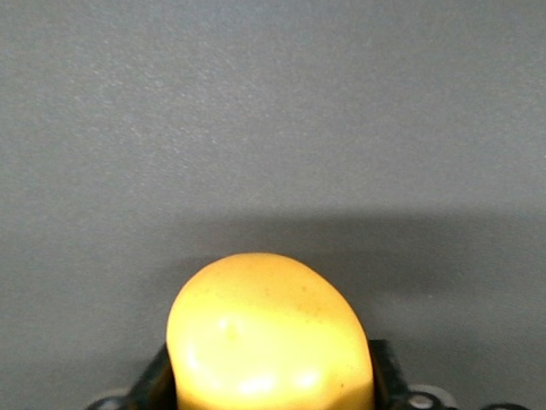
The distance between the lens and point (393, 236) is 6.2 in.
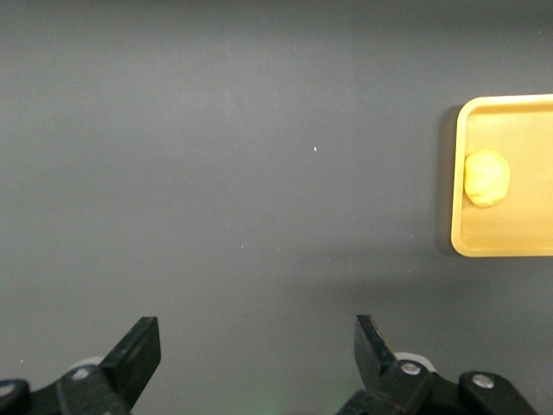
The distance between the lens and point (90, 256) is 25.2 in.
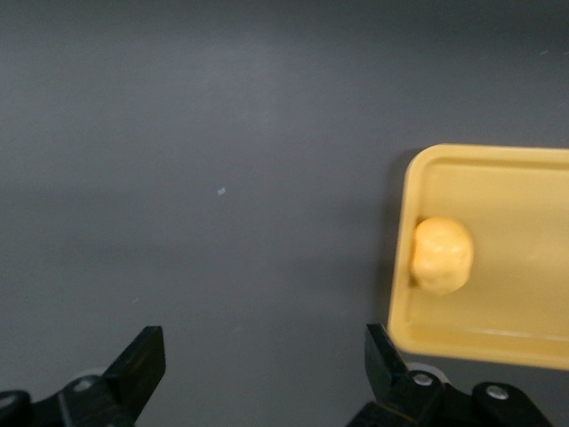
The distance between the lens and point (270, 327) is 19.4 in.
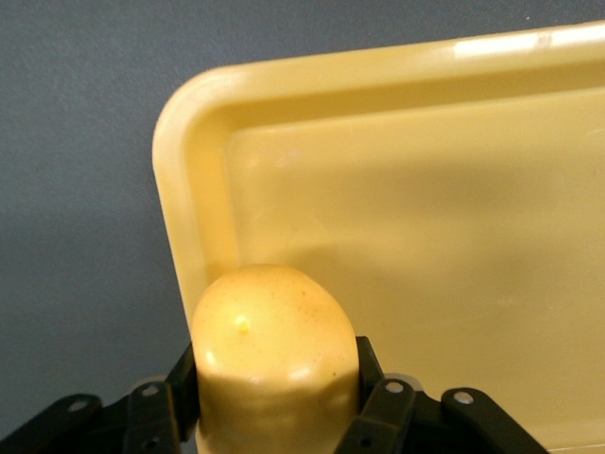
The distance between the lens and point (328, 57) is 5.8 in.
